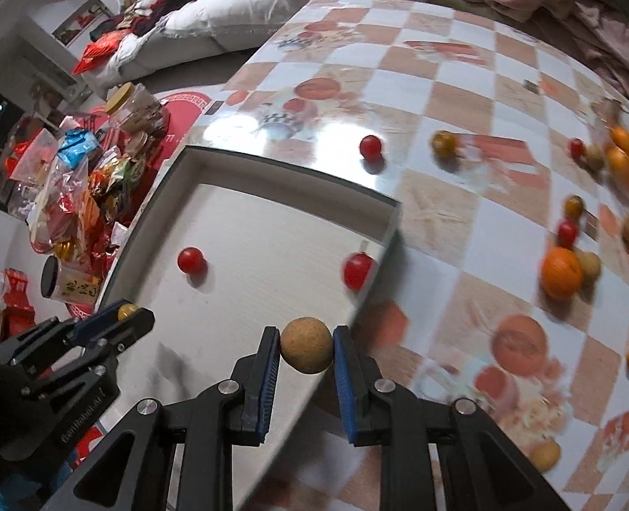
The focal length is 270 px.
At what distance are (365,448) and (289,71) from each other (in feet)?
1.26

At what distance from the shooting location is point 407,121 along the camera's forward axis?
214 mm

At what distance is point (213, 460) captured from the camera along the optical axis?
0.144 feet

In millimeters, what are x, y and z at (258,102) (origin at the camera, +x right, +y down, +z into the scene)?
(-62, -176, 270)

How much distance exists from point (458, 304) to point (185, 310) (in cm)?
21.0

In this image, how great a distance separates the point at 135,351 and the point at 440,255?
0.910ft

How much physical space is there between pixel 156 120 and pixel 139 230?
58.6 centimetres

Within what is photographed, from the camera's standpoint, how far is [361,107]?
0.23m

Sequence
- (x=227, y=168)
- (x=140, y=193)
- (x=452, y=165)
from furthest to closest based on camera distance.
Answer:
(x=140, y=193), (x=227, y=168), (x=452, y=165)

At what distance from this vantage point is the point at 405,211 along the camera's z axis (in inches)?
7.53

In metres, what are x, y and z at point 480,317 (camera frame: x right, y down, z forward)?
(0.112, 0.040, 0.156)

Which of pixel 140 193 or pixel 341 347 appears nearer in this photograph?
pixel 341 347

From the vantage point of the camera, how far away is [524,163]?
17.5 cm

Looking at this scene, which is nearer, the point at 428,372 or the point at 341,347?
the point at 341,347

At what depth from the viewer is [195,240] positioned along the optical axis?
22.7cm

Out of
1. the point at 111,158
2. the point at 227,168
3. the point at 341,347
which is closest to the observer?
the point at 341,347

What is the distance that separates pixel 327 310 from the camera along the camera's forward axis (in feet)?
0.59

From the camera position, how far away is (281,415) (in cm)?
16.4

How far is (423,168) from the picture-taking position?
0.20 meters

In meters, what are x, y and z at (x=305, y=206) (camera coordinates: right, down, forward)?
(-0.007, -0.038, 0.210)

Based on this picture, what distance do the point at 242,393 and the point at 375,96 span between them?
269 millimetres

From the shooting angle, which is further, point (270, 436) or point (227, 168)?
point (227, 168)

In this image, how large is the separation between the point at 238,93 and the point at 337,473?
40.1cm
